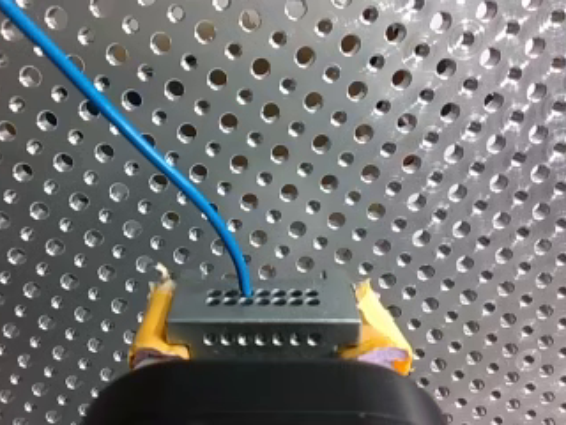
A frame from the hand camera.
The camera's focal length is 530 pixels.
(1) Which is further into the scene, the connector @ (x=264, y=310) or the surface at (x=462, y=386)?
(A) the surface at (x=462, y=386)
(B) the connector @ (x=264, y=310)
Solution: (A) the surface at (x=462, y=386)
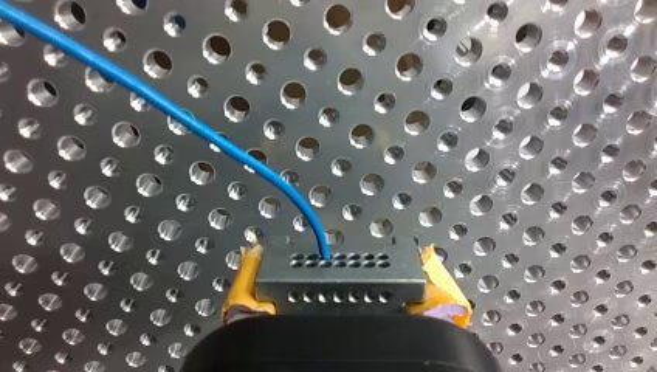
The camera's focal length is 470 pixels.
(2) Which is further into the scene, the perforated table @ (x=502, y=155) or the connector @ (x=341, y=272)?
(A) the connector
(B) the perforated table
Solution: (B) the perforated table
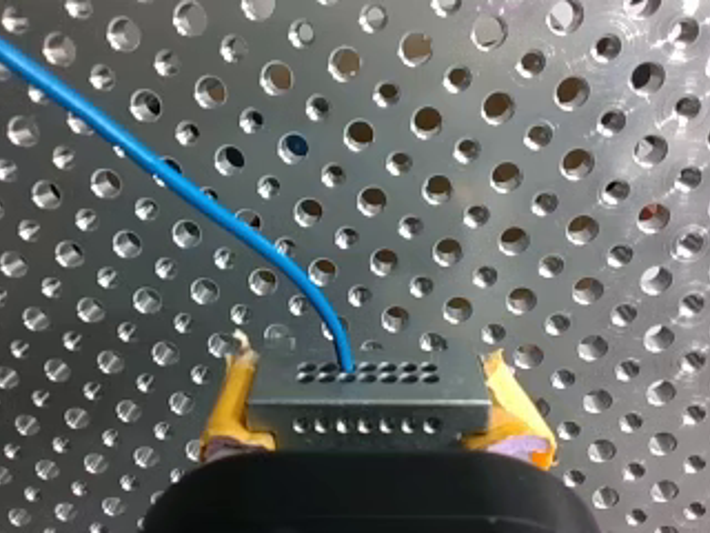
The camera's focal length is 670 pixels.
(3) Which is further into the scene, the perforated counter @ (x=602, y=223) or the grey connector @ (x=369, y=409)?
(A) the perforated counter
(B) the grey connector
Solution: (A) the perforated counter
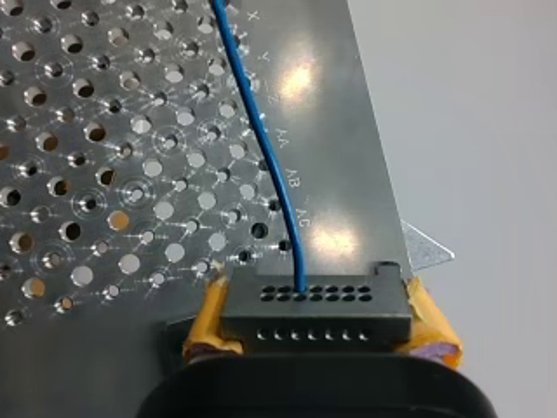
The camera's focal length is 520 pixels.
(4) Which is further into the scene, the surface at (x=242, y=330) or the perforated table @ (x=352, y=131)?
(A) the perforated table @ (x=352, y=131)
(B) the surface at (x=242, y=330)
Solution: (A) the perforated table @ (x=352, y=131)
